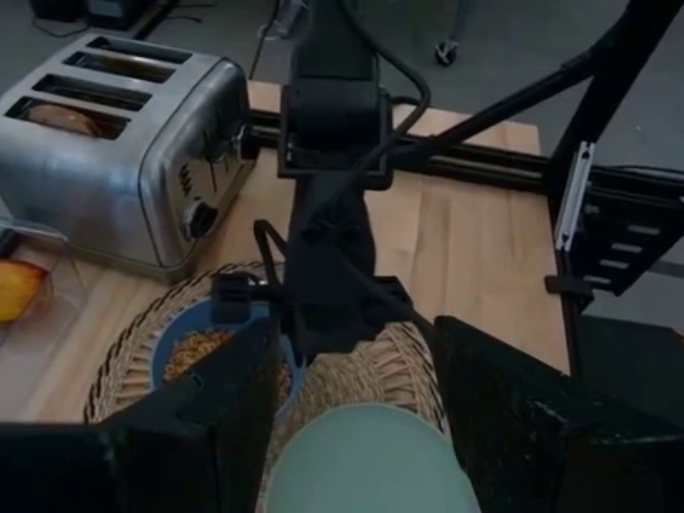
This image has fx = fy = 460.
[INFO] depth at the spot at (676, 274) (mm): 1823
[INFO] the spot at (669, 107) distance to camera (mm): 2487
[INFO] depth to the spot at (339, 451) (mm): 456
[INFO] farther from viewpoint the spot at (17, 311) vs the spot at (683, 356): spot at (683, 356)
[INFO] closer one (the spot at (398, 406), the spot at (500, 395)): spot at (500, 395)
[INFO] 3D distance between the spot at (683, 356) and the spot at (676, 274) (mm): 468
